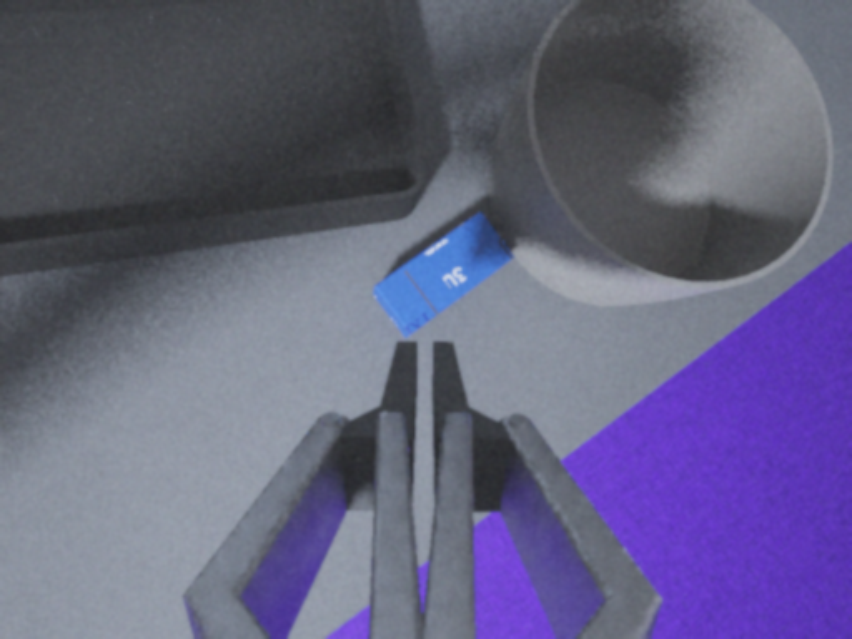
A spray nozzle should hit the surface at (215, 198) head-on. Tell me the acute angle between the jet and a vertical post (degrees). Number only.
0
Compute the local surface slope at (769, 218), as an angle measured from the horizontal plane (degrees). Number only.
88
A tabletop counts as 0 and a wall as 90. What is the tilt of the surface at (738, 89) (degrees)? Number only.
88
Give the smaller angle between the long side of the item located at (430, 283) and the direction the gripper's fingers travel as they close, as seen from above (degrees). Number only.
38
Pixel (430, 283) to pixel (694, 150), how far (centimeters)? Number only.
22.1
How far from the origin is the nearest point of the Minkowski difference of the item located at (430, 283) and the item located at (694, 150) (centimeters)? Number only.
1.0
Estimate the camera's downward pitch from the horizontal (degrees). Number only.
79
